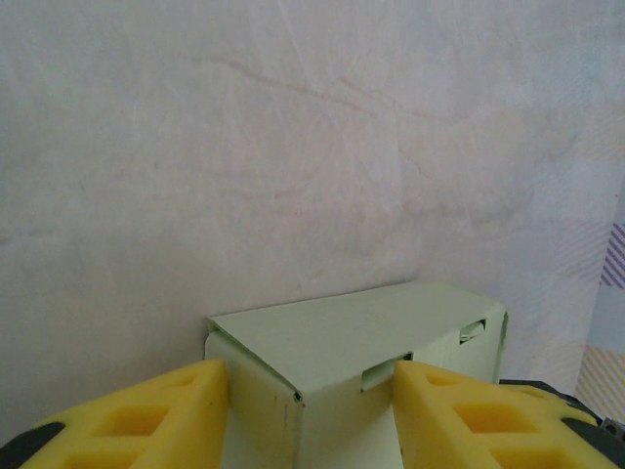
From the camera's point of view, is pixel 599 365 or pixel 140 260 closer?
pixel 140 260

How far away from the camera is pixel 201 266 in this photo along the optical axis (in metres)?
0.099

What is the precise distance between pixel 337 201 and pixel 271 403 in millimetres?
70

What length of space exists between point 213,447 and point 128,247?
0.047 meters

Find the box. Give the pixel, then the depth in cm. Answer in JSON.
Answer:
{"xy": [356, 337], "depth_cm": 10.1}

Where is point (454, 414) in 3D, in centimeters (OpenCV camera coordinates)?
(2.5, 3.0, 6.5)

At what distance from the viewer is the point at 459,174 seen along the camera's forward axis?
184 mm

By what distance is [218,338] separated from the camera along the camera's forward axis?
0.097 metres

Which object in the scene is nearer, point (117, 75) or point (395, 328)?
point (117, 75)

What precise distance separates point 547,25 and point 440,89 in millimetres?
128

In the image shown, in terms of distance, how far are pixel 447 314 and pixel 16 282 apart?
11.6 centimetres

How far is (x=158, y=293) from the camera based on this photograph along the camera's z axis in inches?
3.62

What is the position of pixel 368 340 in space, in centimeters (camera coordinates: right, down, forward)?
(1.6, 2.7, 10.0)

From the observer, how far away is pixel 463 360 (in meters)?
0.121

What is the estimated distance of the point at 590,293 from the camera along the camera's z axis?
447 millimetres

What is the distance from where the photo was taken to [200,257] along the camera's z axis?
0.098m

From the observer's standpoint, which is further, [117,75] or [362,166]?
[362,166]

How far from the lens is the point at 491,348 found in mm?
139
